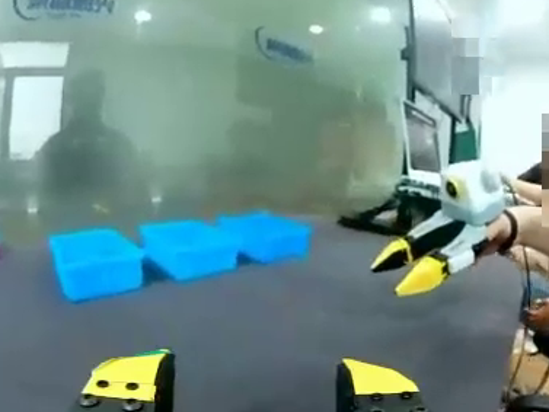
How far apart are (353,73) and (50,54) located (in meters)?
1.01

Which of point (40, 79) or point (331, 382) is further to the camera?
point (40, 79)

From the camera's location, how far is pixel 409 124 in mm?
869

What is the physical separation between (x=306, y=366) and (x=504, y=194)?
0.30 m

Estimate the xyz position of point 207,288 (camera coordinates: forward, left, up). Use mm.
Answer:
(411, 93, -114)

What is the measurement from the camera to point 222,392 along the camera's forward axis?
0.21 m

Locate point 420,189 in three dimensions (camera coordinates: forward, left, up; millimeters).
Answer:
(801, -409, 51)

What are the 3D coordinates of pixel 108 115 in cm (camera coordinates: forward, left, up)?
(57.0, 34.8, 19.9)

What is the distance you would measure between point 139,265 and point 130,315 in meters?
0.08

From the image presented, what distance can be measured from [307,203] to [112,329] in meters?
0.82

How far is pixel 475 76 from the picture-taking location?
1222 mm

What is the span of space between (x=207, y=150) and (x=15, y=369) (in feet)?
2.12

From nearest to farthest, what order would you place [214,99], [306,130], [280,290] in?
[280,290]
[214,99]
[306,130]

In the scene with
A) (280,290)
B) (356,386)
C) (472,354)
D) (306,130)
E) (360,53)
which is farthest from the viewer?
(360,53)

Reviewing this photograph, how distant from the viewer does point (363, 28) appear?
3.615 feet

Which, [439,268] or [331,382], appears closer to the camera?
[331,382]

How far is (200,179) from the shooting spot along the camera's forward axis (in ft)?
2.47

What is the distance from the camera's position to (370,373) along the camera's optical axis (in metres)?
0.09

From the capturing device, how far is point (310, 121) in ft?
3.22

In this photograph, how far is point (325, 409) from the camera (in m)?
0.20

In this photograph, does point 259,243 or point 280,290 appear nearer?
point 280,290

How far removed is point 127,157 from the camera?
2.025ft

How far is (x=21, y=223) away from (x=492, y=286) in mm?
929
